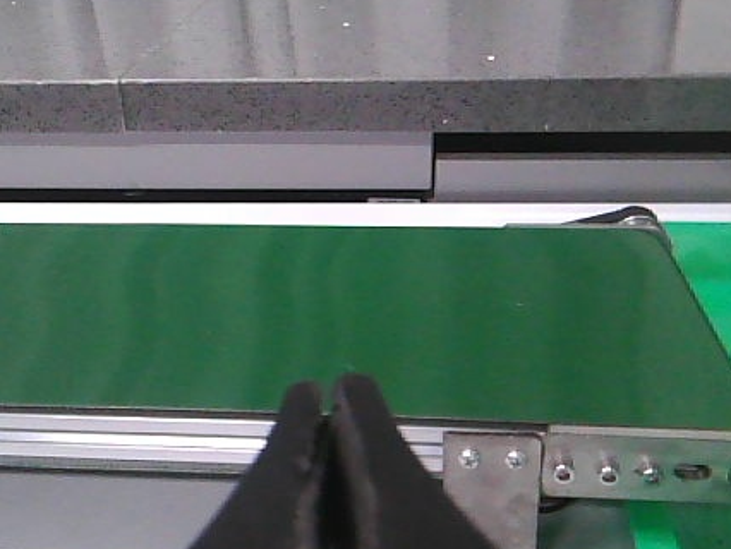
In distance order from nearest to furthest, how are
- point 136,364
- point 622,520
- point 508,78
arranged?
point 136,364 < point 622,520 < point 508,78

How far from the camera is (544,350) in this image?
0.34 m

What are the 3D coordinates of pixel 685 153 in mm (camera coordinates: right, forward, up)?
(226, 610, 86)

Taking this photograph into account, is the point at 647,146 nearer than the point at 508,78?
No

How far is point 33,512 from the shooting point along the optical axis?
1.185ft

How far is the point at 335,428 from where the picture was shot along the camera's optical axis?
9.9 centimetres

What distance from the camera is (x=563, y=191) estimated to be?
62.3cm

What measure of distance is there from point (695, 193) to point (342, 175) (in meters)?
0.25

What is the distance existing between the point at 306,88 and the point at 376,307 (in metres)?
0.26

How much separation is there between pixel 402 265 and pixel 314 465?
1.015 ft

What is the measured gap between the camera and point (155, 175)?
62.4cm

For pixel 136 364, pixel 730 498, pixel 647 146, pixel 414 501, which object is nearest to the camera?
pixel 414 501

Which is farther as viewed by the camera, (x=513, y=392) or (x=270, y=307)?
(x=270, y=307)

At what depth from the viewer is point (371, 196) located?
24.93 inches

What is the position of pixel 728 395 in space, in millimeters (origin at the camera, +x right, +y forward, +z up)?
(128, 312, -42)

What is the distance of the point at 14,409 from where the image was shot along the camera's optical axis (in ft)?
1.02

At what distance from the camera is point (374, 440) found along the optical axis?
9.6 centimetres

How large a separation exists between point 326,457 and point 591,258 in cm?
32.9

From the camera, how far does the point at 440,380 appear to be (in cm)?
32.1

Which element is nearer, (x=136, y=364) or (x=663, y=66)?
(x=136, y=364)

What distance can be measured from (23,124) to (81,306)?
0.918 feet

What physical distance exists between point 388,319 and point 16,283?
17.5 cm

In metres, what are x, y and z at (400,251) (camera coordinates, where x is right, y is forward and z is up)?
(0.017, 0.410, 0.011)
